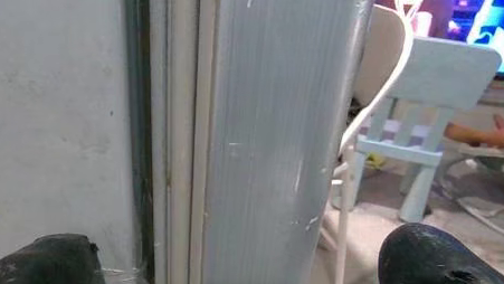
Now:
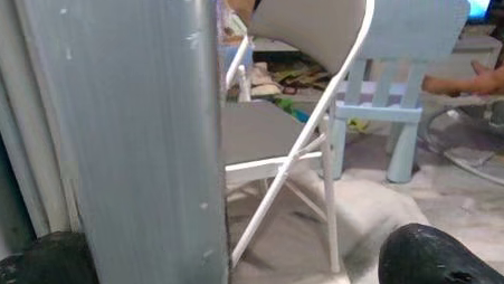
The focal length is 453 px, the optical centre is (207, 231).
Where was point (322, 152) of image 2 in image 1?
[342, 181]
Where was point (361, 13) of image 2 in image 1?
[398, 52]
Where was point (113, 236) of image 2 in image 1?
[245, 190]
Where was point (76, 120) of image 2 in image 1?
[248, 72]
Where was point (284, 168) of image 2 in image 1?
hidden
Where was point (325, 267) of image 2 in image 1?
out of view
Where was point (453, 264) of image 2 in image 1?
on the gripper
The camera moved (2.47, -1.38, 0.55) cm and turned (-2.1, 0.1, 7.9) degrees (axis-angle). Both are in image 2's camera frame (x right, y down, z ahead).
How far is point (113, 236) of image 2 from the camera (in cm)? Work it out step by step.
In image 1: (245, 190)
Lens distortion: small
Without the rotation = (245, 190) rotated by (2.1, -0.1, -7.9) degrees = (237, 168)
Disparity in x = 237 - 113 = 124 px
Pixels from centre = 237 - 207 = 30 px
Depth = (focal length * move right - pixels from centre * move ahead) / disparity = (453 * 2.47 - 30 * 0.55) / 124 = (1118.91 - 16.5) / 124 = 1102.41 / 124 = 8.9 cm
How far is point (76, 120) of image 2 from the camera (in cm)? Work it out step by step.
In image 1: (248, 72)
Lens distortion: small
Without the rotation = (248, 72) rotated by (2.1, -0.1, -7.9) degrees = (224, 49)
Disparity in x = 224 - 76 = 148 px
Pixels from centre = 224 - 207 = 17 px
Depth = (focal length * move right - pixels from centre * move ahead) / disparity = (453 * 2.47 - 17 * 0.55) / 148 = (1118.91 - 9.35) / 148 = 1109.56 / 148 = 7.5 cm
